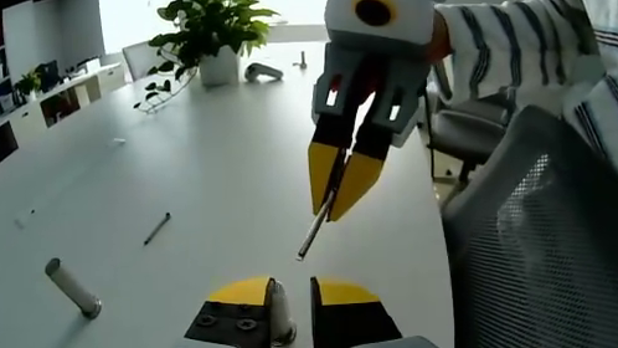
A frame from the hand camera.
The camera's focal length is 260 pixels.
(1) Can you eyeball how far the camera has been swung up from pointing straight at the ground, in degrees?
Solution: 56
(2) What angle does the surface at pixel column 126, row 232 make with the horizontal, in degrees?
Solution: 0
